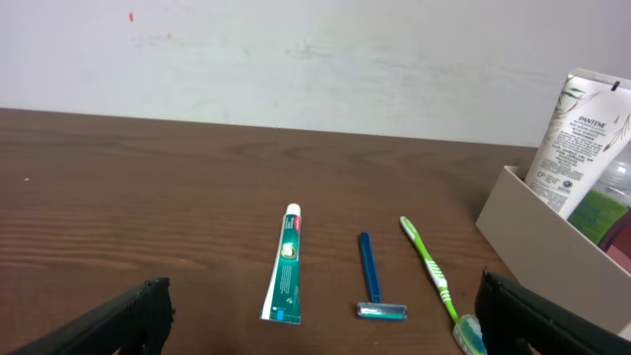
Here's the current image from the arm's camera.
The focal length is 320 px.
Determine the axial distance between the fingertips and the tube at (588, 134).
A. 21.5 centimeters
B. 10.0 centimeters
A. 21.5 centimeters

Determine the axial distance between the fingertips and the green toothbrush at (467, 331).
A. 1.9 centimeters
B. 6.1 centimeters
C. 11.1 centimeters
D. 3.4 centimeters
C. 11.1 centimeters

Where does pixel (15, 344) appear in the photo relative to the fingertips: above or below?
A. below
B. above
A. below

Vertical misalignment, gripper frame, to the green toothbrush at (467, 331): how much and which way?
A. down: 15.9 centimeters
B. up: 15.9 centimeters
A. down: 15.9 centimeters

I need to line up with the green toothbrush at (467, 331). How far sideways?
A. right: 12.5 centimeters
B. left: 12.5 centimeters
A. right: 12.5 centimeters

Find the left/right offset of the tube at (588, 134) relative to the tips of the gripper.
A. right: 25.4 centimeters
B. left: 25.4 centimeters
A. right: 25.4 centimeters

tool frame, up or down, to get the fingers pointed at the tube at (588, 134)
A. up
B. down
B. down

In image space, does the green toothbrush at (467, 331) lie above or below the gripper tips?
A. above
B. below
B. below

